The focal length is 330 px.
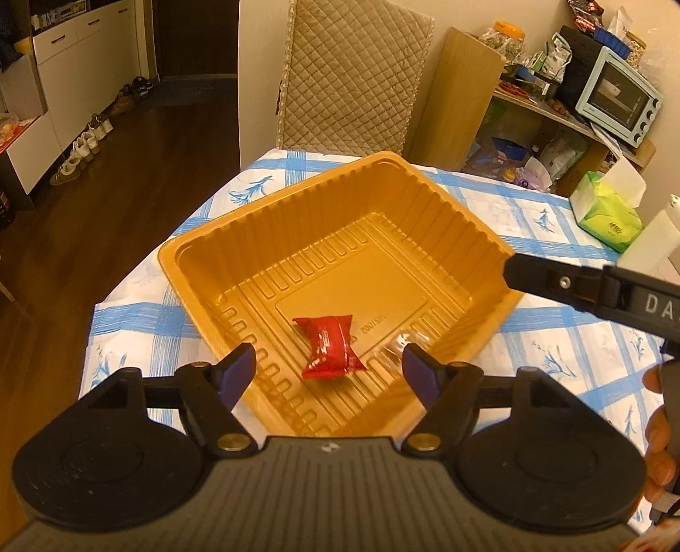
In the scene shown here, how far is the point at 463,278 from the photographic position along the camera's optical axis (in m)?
0.333

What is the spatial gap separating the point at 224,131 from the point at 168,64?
4.292 feet

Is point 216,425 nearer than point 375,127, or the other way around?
point 216,425

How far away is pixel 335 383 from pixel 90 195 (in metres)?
1.772

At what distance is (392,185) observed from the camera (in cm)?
35.6

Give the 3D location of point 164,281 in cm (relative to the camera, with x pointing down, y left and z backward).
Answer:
(0.5, 16.9, -28.1)

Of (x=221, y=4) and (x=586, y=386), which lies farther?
(x=221, y=4)

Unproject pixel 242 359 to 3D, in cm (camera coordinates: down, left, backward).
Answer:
(3.2, 3.7, -11.9)

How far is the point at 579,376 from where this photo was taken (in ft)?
0.954

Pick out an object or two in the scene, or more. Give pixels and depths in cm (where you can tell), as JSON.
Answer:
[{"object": "toaster oven", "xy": [617, 99]}, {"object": "red wrapped snack", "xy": [330, 346], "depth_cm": 23.9}, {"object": "clear-wrapped pale candy", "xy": [399, 349]}, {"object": "orange ribbed plastic tray", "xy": [198, 251], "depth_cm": 24.6}, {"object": "white bottle", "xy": [656, 238]}, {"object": "green tissue box", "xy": [608, 216]}]

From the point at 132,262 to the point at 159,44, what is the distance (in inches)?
87.35

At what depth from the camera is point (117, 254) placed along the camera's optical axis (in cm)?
114.5

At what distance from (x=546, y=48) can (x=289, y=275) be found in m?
1.304

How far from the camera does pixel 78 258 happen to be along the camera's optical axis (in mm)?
1093

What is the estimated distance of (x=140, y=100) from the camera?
75.19 inches

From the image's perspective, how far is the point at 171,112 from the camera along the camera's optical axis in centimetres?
187.7

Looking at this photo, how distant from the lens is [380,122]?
97.6 centimetres

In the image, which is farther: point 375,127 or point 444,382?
point 375,127
